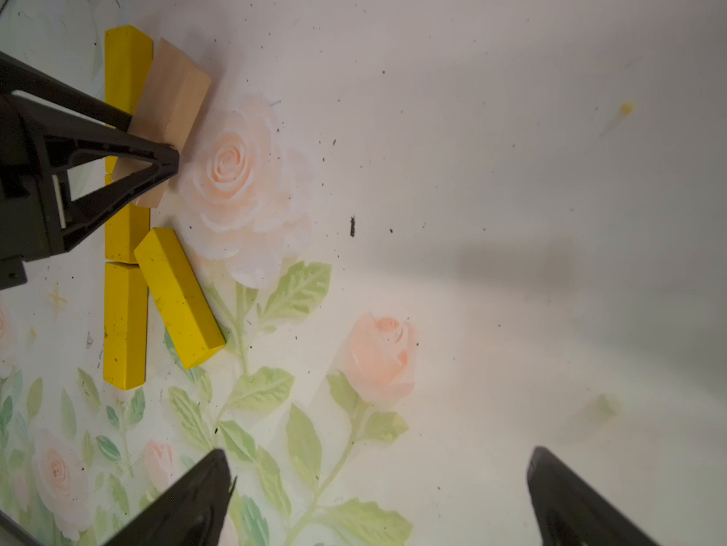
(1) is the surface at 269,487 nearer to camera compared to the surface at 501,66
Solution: No
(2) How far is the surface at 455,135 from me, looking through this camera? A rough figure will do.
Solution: It's about 150 mm away.
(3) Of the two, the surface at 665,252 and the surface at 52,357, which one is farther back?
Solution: the surface at 52,357
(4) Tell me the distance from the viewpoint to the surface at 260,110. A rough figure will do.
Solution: The depth is 200 mm.
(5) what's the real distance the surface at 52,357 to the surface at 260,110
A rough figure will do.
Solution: It's about 330 mm.
